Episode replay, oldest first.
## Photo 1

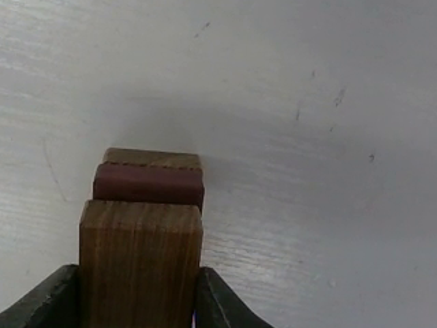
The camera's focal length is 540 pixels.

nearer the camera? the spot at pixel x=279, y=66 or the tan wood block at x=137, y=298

The tan wood block at x=137, y=298 is the nearer one.

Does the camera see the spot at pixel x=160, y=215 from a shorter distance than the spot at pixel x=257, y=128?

yes

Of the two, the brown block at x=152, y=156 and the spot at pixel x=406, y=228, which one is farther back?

That's the spot at pixel x=406, y=228.

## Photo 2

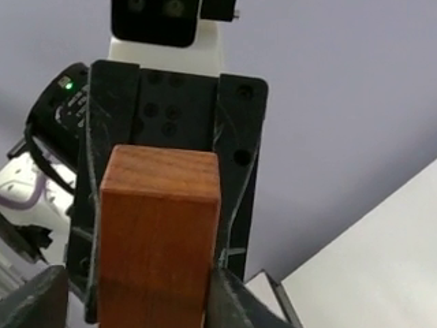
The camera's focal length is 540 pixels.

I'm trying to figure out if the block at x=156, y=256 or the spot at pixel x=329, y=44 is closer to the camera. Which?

The block at x=156, y=256, by the look of it.

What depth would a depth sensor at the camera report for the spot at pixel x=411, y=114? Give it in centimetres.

Close to 82.8 centimetres.

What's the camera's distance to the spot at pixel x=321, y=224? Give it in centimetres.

Close to 85.3 centimetres.

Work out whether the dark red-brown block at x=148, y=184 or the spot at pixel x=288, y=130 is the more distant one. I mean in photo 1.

The spot at pixel x=288, y=130 sits farther back.

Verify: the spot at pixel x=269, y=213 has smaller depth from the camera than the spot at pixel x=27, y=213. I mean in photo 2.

no

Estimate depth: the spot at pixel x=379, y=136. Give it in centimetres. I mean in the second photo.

Somewhere near 83.0 centimetres.

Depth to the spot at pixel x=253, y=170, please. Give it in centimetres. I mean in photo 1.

It's roughly 17.4 centimetres from the lens.

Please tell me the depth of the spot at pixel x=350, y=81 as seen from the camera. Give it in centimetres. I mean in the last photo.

Depth: 80.7 centimetres.

